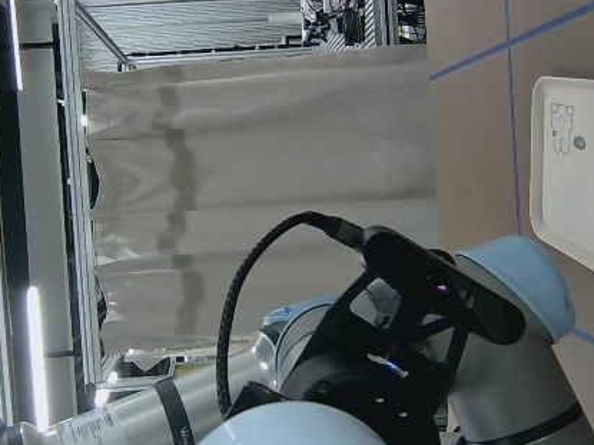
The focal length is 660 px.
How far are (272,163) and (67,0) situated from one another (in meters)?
0.79

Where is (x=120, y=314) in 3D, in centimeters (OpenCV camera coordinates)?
(-53.2, 27.6, 199.8)

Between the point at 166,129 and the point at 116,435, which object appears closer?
the point at 116,435

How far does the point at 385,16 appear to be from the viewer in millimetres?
2009

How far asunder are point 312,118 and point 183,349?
808 mm

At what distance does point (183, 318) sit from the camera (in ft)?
6.61

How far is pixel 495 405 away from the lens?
0.47m

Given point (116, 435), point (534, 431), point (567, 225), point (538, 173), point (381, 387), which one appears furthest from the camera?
point (538, 173)

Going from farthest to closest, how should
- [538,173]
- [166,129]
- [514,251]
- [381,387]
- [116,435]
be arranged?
[166,129] > [538,173] > [116,435] > [514,251] > [381,387]

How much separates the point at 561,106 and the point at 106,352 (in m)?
1.58

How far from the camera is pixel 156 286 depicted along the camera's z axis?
199.1 cm

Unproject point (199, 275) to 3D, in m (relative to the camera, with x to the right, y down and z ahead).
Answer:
(-0.293, 0.159, 1.991)

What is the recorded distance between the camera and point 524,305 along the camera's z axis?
490 mm

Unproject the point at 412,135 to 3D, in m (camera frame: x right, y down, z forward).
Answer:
(0.349, -0.264, 1.999)

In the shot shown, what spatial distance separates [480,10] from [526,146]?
0.27 m

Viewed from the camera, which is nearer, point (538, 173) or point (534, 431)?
point (534, 431)

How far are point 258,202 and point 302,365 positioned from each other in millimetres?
1580

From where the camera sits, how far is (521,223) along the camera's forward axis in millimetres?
1011

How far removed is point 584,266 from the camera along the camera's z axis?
84.3 cm

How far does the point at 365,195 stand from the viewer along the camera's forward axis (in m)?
2.01

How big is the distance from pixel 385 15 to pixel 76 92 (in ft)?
3.15

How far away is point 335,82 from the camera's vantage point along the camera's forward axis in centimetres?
195.2

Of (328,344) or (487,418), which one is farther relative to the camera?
(487,418)
